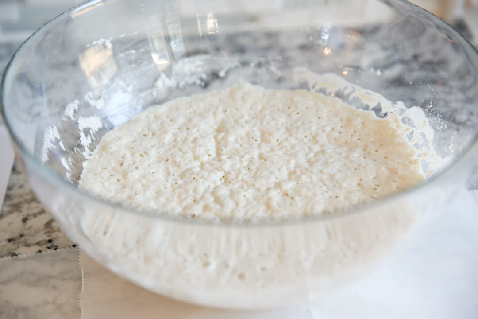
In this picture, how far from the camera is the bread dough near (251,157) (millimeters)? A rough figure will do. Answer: 337 millimeters
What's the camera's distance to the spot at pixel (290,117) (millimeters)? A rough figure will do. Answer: 370 millimeters
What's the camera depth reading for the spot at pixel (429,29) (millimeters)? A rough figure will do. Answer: 355 millimeters
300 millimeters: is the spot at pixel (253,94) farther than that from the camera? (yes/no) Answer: Yes
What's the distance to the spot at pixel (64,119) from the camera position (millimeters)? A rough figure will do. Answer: 354 millimeters
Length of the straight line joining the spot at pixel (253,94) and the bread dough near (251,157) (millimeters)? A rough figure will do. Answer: 66 millimeters
